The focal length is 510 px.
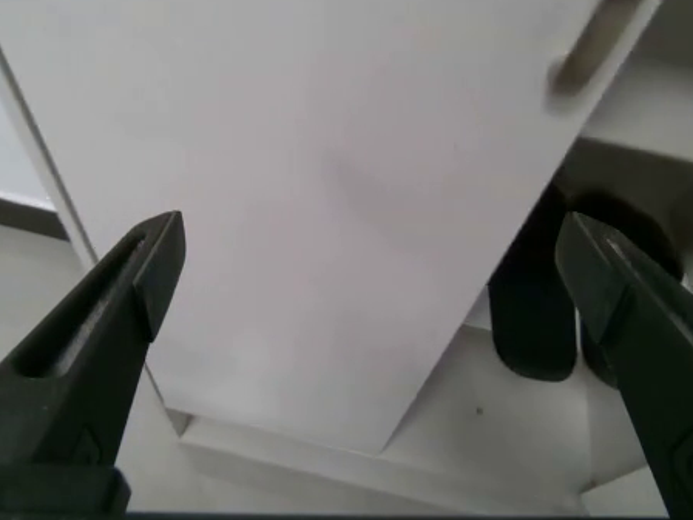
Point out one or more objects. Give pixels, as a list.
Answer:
- dark slippers (544, 307)

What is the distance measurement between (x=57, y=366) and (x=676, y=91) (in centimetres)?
28.1

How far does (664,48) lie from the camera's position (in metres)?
0.254

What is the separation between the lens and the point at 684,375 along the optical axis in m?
0.083

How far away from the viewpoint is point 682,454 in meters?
0.084

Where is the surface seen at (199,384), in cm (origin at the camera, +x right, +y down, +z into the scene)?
(-13.7, 11.6, 46.8)

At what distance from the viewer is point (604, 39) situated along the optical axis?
0.171 metres

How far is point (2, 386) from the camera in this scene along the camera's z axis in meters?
0.071

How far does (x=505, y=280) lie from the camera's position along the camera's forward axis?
15.22 inches

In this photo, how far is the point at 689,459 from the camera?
82mm

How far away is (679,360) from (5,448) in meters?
0.101

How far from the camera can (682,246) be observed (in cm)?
43.3

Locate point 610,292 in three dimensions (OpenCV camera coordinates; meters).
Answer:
(0.055, 0.007, 0.105)

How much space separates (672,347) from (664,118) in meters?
0.201
